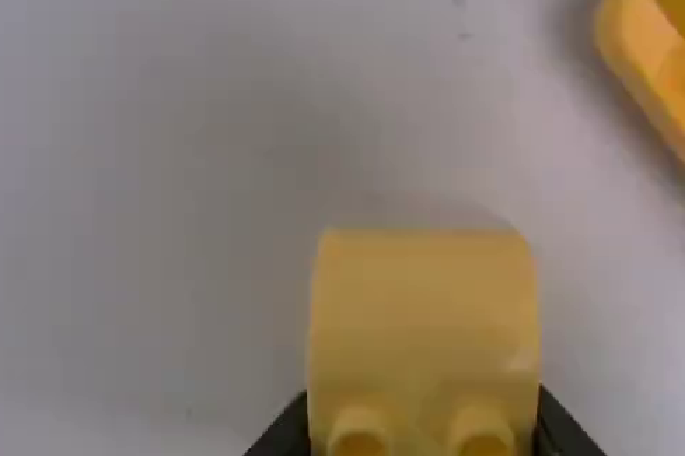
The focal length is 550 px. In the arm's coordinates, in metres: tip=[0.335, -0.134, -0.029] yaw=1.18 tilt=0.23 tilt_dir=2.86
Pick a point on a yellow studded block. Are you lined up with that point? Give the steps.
Yellow studded block: at (422, 311)
Going straight down, the gripper lands at: (422, 416)
Error right in the image ≈ 0.001 m
Error up in the image ≈ 0.026 m
Image right, in the arm's axes = (cos(yaw), sin(yaw)) = (cos(1.18), sin(1.18)) = (0.381, 0.925)
Image up, in the arm's axes = (-sin(yaw), cos(yaw)) = (-0.925, 0.381)
Move = error right * image right + error up * image up = 0.001 * (0.381, 0.925) + 0.026 * (-0.925, 0.381) = (-0.024, 0.011) m
New position = tip + move = (0.335, -0.134) + (-0.024, 0.011) = (0.311, -0.123) m
Distance to move = sqrt((-0.024)^2 + 0.011^2) = 0.026 m
Lined up (within 0.02 m)? 0.026 >= 0.02, so no
